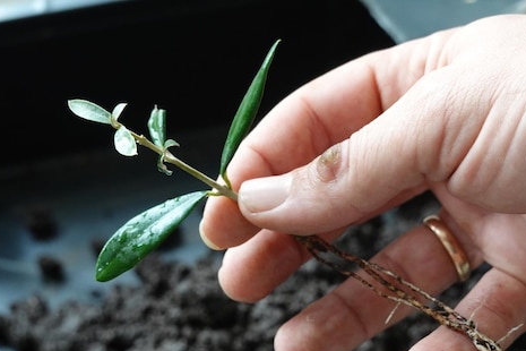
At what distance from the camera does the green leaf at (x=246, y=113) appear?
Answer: Approx. 31.8 cm.
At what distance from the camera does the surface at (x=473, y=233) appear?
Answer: Approx. 36.8 cm.
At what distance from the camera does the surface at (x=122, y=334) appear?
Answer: Approx. 43.3 cm.
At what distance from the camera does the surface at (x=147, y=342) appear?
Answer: Approx. 42.5 cm.
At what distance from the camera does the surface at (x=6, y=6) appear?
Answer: Approx. 46.6 cm.
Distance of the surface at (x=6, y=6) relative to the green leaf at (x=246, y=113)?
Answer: Approx. 19.2 cm.
